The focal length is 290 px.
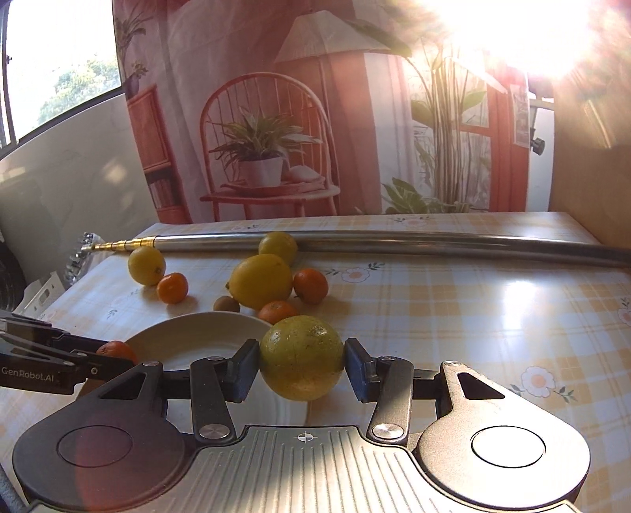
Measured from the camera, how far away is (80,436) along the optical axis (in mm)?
45

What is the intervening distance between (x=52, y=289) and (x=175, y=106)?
36.24 inches

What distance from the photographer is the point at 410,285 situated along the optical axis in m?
0.292

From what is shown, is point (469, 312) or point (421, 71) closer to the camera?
point (469, 312)

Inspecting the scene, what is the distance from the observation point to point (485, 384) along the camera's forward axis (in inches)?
2.82

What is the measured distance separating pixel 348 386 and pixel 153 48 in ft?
3.560

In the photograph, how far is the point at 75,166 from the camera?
99.5 cm

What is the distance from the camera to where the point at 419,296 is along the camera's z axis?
273 millimetres

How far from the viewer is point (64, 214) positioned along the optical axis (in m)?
1.060

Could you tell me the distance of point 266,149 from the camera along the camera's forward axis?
2.509ft

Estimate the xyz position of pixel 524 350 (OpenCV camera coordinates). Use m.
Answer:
(0.181, 0.061, 0.185)

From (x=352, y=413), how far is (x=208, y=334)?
144 millimetres

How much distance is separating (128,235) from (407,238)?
1338 mm

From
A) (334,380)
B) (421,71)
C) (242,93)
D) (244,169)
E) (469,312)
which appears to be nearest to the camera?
(334,380)

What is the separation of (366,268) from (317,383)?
22.8 cm

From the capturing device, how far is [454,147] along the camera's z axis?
576 millimetres

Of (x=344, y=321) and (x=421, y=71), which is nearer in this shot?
(x=344, y=321)

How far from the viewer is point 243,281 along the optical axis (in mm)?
273

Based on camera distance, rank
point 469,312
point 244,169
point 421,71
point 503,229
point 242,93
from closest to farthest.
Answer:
point 469,312 < point 503,229 < point 421,71 < point 242,93 < point 244,169

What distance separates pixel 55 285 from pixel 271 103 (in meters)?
1.159

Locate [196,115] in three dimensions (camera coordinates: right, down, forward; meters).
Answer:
(-0.323, -0.489, 0.768)

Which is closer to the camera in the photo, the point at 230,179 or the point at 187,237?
the point at 187,237

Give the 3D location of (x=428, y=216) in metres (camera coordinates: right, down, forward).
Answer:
(0.206, -0.097, 0.445)
